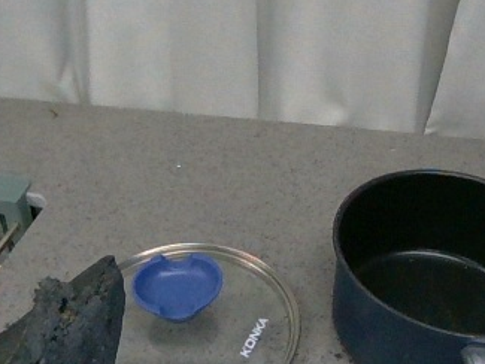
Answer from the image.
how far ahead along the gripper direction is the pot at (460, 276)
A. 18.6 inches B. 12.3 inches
B
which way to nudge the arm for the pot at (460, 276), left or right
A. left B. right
B
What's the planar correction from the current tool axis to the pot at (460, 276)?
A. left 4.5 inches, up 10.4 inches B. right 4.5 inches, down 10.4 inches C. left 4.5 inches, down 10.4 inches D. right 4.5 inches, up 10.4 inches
B
